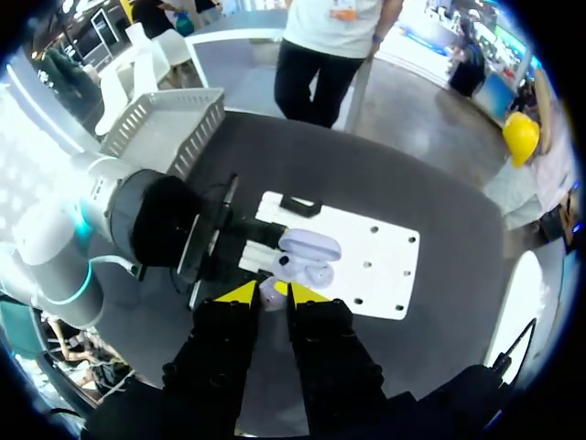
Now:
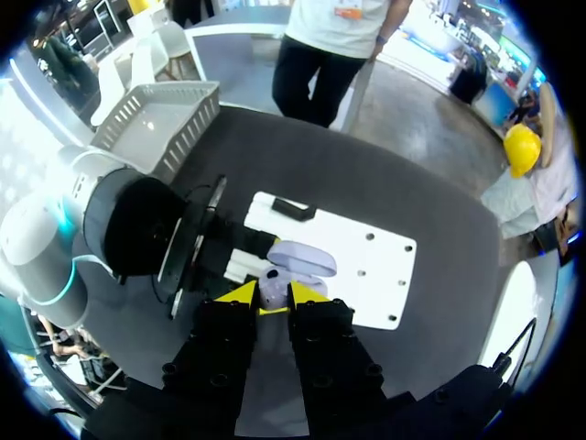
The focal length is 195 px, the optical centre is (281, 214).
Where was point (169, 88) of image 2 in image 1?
[175, 96]
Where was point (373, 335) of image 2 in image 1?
[380, 325]
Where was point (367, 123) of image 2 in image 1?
[369, 121]
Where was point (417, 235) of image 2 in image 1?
[419, 226]
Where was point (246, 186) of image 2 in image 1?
[255, 186]
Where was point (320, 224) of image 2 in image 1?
[326, 218]
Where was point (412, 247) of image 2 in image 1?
[415, 239]
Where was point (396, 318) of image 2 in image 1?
[403, 308]
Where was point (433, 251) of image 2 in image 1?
[437, 243]
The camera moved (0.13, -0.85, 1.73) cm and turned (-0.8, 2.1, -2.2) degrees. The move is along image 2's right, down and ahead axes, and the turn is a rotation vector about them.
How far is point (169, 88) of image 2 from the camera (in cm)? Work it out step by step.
In image 1: (175, 96)
Lens distortion: too large to triangulate
Depth ≈ 35.1 cm
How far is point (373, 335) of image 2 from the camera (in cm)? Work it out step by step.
In image 1: (380, 325)
Lens distortion: too large to triangulate
Depth ≈ 24.1 cm
